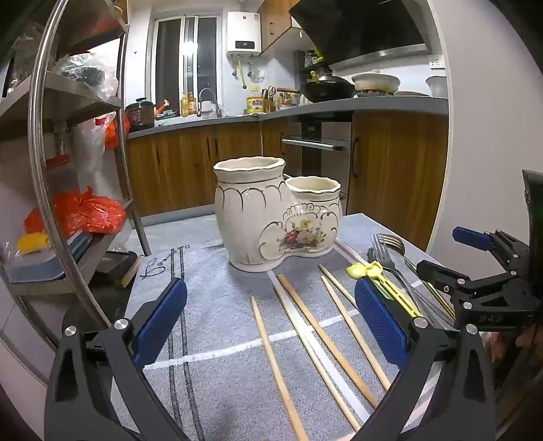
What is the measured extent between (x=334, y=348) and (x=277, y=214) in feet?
0.496

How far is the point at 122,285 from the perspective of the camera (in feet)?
2.003

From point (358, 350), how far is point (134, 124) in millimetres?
1848

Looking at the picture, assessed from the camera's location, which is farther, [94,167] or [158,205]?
[158,205]

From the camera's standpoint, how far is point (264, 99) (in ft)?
5.794

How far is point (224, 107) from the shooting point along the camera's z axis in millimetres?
1872

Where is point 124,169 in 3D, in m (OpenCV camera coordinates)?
(-0.595, -0.222, 0.693)

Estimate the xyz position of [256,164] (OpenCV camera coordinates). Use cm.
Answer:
(-1.6, -7.8, 27.3)

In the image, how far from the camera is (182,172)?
4.949ft

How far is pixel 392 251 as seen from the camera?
284 millimetres

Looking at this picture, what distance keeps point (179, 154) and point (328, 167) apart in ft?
3.763

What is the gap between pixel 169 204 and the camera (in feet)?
5.164

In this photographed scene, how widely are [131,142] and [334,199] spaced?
5.312 ft

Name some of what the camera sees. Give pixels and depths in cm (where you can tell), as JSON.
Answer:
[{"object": "grey mat", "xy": [210, 370], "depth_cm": 13.9}, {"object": "steel shelf rack", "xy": [37, 142]}, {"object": "cream ceramic holder", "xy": [272, 217], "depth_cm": 23.0}]

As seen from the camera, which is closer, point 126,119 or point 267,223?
point 267,223

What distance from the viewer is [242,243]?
0.239 metres

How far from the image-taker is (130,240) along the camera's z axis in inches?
54.06

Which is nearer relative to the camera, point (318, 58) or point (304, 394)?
point (304, 394)
